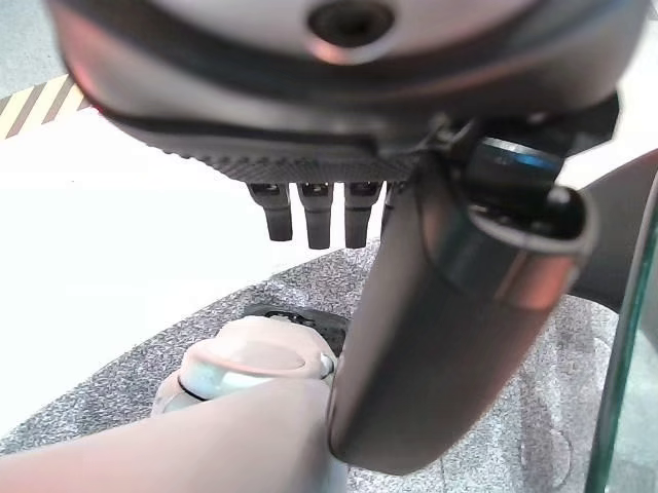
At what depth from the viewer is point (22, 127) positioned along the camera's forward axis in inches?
19.07

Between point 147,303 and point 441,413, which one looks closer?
point 441,413

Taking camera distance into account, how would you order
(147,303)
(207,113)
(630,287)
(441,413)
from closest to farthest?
(207,113), (441,413), (630,287), (147,303)

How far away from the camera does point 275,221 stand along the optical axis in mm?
152

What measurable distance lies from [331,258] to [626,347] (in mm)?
395

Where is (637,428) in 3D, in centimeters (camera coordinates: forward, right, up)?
(20.8, 19.9, -11.3)

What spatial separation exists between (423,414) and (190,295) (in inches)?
19.29

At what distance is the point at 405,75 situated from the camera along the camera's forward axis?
0.162ft

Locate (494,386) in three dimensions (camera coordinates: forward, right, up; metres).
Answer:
(0.069, 0.033, -0.028)

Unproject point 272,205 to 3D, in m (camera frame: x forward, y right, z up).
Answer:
(0.139, -0.031, 0.024)

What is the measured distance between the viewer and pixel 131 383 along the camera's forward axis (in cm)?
46.1

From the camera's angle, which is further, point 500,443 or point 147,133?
point 500,443

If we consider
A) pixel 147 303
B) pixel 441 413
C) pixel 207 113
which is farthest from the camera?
pixel 147 303

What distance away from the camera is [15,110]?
48.8 centimetres

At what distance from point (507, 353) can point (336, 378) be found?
64mm

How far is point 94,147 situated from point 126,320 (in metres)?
0.289

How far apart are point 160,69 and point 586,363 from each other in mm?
739

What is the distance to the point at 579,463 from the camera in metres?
0.544

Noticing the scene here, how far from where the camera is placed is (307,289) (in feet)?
1.710

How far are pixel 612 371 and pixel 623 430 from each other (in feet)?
0.164

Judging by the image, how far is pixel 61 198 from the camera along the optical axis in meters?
0.490

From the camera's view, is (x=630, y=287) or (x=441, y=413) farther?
(x=630, y=287)

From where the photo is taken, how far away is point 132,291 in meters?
0.482
